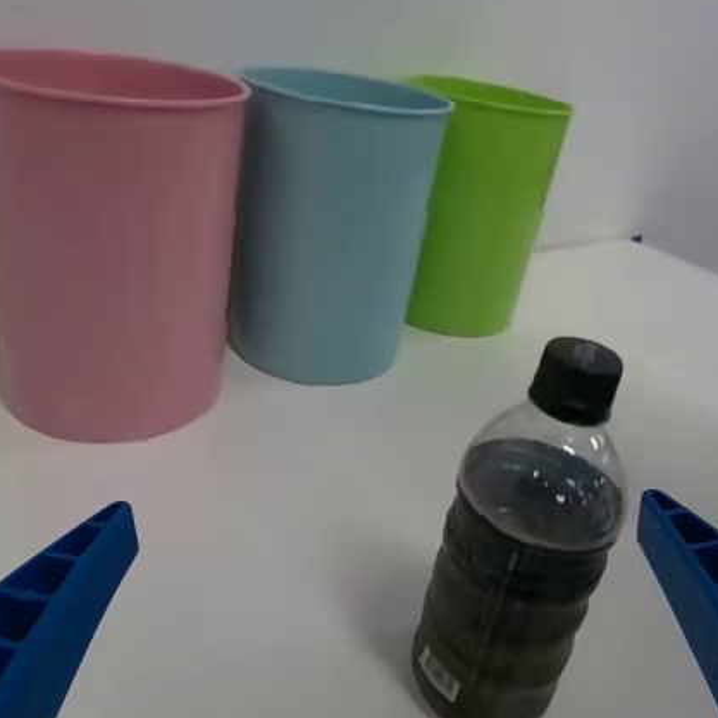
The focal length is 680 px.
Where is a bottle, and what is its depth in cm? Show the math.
Position in the image: (522, 546)
Endpoints: (446, 515), (607, 558)
Size in the image = sqrt((607 - 446)**2 + (558 - 515)**2) = 167 px
Real size ~ 6.7 cm
Depth = focal length * real size / size in the image = 680 * 6.7 / 167 = 27.3 cm
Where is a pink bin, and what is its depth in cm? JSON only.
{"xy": [109, 247], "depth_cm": 38.7}
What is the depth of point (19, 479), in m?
0.41
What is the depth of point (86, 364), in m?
0.42
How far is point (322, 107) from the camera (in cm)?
45.0
